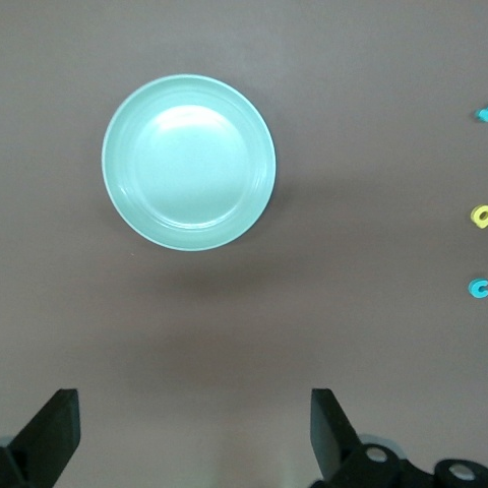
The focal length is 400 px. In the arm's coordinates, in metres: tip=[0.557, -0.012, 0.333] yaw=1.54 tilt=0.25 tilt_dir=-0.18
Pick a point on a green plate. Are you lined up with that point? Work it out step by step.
Green plate: at (189, 163)
Where the gripper would land: (222, 208)
Offset right in the picture ≈ -0.038 m
Offset up in the picture ≈ 0.054 m
Picture right, in the arm's axes = (cos(yaw), sin(yaw)) = (cos(1.54), sin(1.54)) = (0.031, 1.000)
Picture up, in the arm's axes = (-sin(yaw), cos(yaw)) = (-1.000, 0.031)
Move = offset right * picture right + offset up * picture up = -0.038 * (0.031, 1.000) + 0.054 * (-1.000, 0.031) = (-0.055, -0.036) m
Goal = tip + move = (0.557, -0.012) + (-0.055, -0.036) = (0.502, -0.048) m
Length of the move = sqrt((-0.055)^2 + (-0.036)^2) = 0.066 m
Lined up (within 0.02 m)? 0.066 >= 0.02, so no
